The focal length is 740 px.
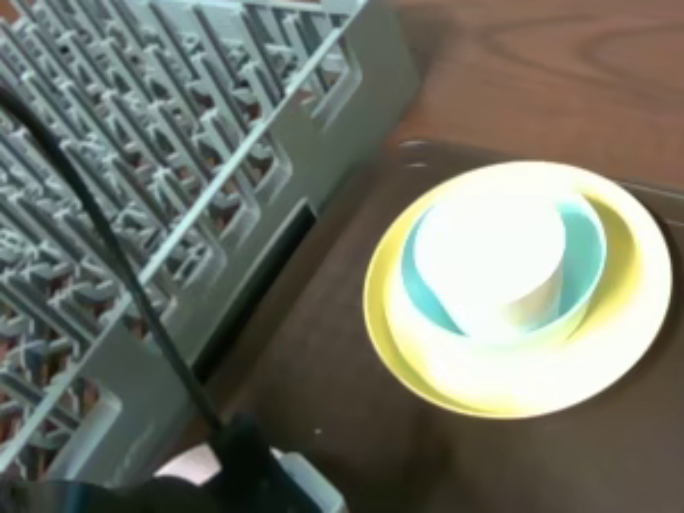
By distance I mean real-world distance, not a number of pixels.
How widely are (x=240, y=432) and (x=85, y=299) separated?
11.60 inches

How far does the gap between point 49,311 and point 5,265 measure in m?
0.098

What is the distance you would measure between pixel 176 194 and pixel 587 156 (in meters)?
0.311

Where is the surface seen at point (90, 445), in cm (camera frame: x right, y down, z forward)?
(-14.1, 10.6, 42.3)

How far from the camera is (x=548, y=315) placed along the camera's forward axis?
380 mm

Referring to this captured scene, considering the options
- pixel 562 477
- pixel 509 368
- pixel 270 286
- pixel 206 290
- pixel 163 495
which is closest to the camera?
pixel 163 495

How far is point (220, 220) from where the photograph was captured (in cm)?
49.2

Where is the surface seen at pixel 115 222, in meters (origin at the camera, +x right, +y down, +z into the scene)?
(-0.178, -0.027, 0.600)

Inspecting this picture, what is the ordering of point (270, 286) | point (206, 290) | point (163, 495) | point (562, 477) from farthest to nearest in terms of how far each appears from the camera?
1. point (270, 286)
2. point (206, 290)
3. point (562, 477)
4. point (163, 495)

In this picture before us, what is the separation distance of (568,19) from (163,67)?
0.358 meters

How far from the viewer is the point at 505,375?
41.7cm

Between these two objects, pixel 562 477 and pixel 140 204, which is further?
pixel 140 204

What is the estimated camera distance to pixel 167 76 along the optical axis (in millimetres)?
680

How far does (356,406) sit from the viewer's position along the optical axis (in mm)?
444

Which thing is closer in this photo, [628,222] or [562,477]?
[562,477]

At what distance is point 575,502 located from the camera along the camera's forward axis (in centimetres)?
36.9

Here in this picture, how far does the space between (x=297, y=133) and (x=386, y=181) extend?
0.079 meters

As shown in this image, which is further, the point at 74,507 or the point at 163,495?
the point at 163,495

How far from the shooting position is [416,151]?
551mm

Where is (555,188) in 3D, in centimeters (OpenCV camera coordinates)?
(12.6, -4.0, 43.0)

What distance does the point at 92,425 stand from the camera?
1.389 feet

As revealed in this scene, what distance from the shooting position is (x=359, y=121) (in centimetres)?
55.3

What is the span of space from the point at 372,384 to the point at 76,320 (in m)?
0.234
